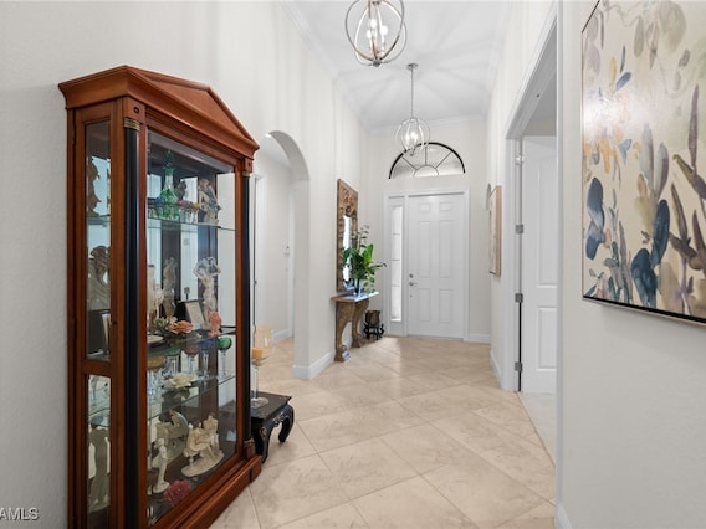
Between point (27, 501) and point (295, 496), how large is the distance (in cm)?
110

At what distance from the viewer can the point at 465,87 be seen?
4627 mm

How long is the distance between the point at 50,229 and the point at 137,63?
0.85 m

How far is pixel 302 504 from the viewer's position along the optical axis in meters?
1.85

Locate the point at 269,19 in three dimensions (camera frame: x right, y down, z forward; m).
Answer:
(-0.64, -1.88, 2.88)

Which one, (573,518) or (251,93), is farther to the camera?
(251,93)

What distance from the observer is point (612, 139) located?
1142 millimetres

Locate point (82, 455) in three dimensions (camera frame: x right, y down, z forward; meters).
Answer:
(-0.97, 0.68, 1.35)

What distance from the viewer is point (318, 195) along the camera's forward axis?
157 inches

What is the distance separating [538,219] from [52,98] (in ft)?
11.3

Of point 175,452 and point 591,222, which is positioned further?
point 175,452

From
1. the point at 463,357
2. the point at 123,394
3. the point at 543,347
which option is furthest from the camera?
the point at 463,357

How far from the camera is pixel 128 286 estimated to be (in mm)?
1250

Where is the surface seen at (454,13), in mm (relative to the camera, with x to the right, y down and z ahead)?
(874, -2174, 3258)

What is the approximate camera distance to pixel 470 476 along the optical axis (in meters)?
2.10

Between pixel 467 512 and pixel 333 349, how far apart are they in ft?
8.99

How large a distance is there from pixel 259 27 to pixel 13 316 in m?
2.47

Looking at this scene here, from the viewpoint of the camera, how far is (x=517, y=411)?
3.00 metres

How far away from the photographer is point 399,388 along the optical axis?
3.54 m

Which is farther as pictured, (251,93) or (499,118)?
(499,118)

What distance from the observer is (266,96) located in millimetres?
2871

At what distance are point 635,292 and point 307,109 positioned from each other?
332cm

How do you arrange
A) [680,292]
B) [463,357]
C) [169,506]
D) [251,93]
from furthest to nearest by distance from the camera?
[463,357] > [251,93] > [169,506] > [680,292]
